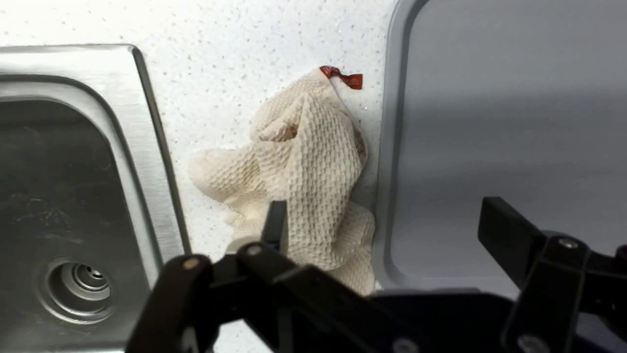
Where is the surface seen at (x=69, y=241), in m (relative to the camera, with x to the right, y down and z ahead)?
(-0.336, 0.094, 0.486)

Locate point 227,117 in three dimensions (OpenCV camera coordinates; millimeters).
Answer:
(-76, -46, 303)

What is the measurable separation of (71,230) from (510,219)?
0.53 metres

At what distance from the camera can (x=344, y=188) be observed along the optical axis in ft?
0.83

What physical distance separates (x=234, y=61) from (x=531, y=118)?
0.837 ft

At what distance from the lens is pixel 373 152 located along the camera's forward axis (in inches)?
12.49

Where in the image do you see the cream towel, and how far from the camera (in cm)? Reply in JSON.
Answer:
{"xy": [318, 171], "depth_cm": 24.7}

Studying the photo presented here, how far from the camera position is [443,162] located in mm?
321

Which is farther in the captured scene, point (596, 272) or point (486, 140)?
point (486, 140)

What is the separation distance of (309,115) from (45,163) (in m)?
0.38

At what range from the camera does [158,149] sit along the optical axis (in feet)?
1.02

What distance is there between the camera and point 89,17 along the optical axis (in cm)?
27.4

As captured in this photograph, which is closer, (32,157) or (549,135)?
(549,135)

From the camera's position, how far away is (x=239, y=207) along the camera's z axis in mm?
327

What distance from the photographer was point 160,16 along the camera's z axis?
0.903ft

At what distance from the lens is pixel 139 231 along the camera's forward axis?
342 millimetres

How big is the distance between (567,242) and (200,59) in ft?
0.88
